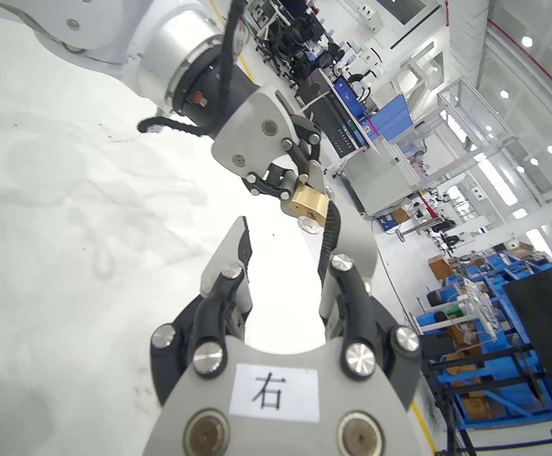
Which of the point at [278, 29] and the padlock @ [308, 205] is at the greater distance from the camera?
The point at [278, 29]

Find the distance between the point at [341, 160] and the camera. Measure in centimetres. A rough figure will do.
Approximately 292 cm

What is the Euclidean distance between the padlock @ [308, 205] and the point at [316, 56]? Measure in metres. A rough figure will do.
Approximately 4.80 m

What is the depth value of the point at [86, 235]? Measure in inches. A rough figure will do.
Approximately 8 in

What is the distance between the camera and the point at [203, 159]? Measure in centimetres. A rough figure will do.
Approximately 39 cm

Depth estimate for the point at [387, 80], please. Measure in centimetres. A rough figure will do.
Approximately 503 cm

